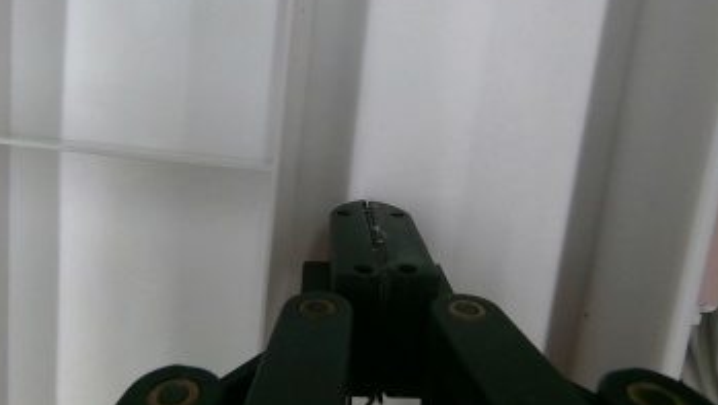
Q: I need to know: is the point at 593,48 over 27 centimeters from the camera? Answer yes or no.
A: No
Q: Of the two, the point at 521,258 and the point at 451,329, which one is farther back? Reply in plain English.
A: Farther: the point at 521,258
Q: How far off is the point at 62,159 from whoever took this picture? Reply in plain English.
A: That's 14.8 centimeters.
